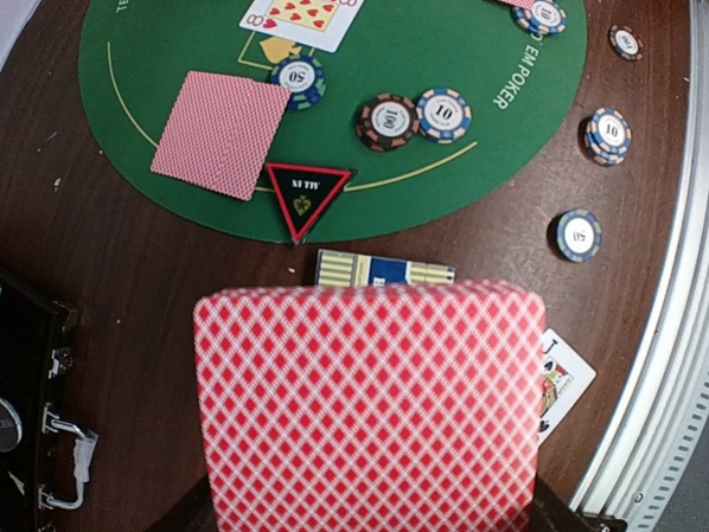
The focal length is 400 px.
The estimated depth of pixel (614, 142) from the camera is 263 millimetres.
Pixel (577, 40) lies at a distance from pixel (385, 81) of about 183 millimetres.
Pixel (107, 143) is at a depth of 284 millimetres.
The estimated depth of pixel (241, 42) from the camera is 282 millimetres.
The depth at pixel (326, 210) is 276 millimetres.
